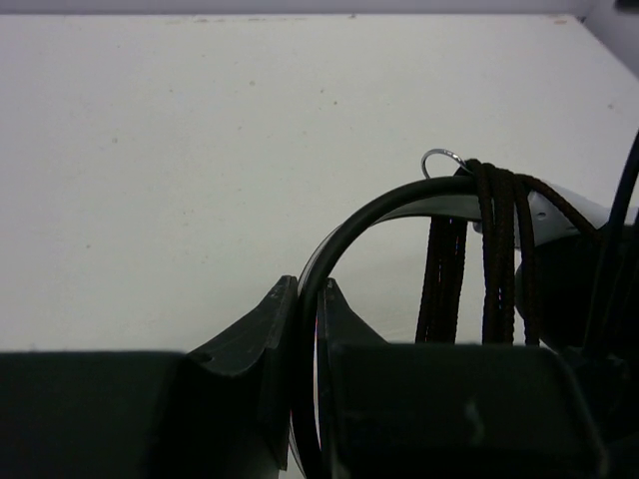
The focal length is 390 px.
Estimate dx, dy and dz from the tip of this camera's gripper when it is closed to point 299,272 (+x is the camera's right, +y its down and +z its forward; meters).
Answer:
(-0.015, 0.009, 0.208)

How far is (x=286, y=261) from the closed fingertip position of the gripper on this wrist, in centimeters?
21.5

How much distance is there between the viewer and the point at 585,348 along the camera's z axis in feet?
0.558

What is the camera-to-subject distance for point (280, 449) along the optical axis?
0.094m

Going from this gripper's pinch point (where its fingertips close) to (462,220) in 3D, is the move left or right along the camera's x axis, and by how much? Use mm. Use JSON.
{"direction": "right", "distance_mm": 65}

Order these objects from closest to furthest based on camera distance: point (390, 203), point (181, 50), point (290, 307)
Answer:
1. point (290, 307)
2. point (390, 203)
3. point (181, 50)

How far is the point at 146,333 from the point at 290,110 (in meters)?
0.302

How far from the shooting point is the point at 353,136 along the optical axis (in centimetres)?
46.4

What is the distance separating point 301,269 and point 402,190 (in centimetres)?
22.4

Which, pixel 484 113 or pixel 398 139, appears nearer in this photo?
pixel 398 139

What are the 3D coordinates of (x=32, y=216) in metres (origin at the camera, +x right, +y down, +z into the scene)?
(-0.263, -0.026, 0.350)

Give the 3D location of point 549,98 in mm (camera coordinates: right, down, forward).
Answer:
(333, -214, 565)

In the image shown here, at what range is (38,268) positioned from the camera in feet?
1.066

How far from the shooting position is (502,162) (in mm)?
476

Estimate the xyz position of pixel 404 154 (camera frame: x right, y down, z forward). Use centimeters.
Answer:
(9.7, -10.6, 45.9)

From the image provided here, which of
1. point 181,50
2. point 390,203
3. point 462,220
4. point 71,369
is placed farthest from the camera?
point 181,50

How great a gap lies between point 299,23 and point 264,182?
1.029ft

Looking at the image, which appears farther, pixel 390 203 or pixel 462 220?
pixel 462 220

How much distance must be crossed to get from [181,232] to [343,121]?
23.8cm

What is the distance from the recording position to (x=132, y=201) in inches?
14.69

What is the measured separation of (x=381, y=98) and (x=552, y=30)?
415mm

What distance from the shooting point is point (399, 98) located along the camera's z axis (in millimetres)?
514

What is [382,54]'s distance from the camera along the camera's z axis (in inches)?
22.16

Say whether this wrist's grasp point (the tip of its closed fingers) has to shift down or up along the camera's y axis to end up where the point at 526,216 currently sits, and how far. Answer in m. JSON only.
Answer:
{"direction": "up", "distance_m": 0.027}

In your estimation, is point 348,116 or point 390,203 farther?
point 348,116

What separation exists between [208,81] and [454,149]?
31.5cm

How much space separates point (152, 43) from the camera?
50.4cm
